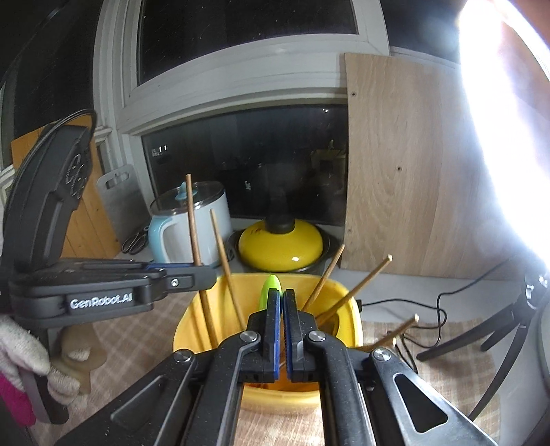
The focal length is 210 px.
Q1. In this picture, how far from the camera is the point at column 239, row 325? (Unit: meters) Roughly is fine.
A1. approximately 0.21 meters

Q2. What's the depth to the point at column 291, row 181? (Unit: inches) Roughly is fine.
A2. approximately 19 inches

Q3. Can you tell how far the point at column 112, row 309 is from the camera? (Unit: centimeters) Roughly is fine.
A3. approximately 7 centimeters

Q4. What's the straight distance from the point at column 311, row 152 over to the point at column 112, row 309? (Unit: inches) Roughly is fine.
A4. approximately 18 inches

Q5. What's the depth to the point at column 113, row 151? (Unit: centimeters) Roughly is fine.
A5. approximately 47 centimeters

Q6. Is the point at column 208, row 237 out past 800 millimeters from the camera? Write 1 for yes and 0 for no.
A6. 0

